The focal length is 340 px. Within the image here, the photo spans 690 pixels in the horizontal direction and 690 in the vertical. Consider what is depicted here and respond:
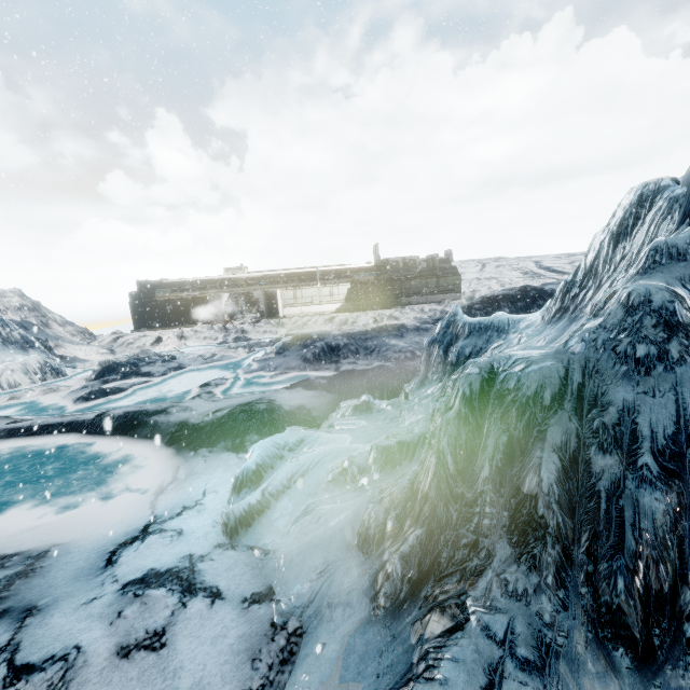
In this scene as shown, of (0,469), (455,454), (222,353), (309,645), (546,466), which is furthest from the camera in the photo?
(222,353)

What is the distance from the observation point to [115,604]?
4.52 meters

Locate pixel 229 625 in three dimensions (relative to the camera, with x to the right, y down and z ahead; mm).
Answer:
(-1379, 3342, 4105)

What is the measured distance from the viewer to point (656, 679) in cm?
196

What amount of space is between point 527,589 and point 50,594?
6.29m

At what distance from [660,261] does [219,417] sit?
10.4m

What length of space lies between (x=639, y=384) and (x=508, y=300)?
22.4m

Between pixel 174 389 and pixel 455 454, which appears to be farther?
pixel 174 389

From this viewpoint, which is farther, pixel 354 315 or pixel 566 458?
pixel 354 315

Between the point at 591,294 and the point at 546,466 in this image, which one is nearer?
the point at 546,466

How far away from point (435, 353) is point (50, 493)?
9.80m

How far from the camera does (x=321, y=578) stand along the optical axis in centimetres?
438

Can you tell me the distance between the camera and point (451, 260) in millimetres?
46938

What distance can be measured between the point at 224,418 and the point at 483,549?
29.1 ft

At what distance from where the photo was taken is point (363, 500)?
5.13 meters

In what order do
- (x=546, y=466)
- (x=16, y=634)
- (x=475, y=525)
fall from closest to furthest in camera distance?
(x=546, y=466)
(x=475, y=525)
(x=16, y=634)

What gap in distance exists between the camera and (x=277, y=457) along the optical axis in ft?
24.3

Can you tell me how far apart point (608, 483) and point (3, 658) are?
6461 millimetres

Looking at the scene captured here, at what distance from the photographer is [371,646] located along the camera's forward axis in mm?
3250

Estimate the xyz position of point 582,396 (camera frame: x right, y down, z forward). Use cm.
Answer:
(197, 42, 286)

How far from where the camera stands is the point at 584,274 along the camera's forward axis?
5.29 m

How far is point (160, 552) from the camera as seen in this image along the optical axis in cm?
553

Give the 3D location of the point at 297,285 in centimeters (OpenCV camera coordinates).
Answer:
(-475, -592, 3416)
